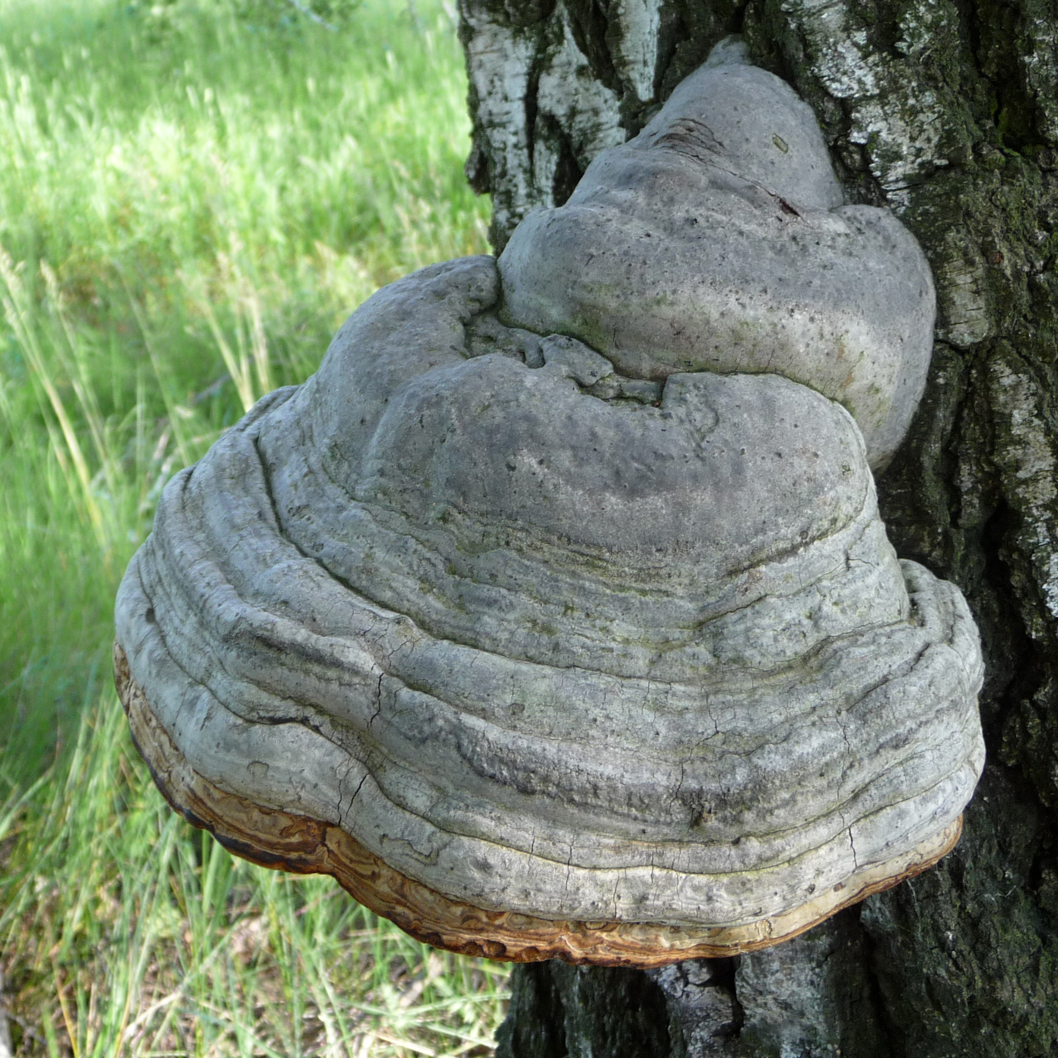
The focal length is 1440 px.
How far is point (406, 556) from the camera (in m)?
0.424
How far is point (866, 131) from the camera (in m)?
0.504
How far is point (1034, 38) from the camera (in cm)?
49.0
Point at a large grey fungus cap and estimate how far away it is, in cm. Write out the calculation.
Pixel: (563, 609)
Edge pixels: (122, 680), (946, 583)
Size in pixels = sqrt((946 - 122)^2 + (680 - 583)^2) = 830 px
Actual size ≈ 24.0 cm
Distance from the camera = focal length * actual size / size in pixels = 1440 * 24.0 / 830 = 41.6 cm
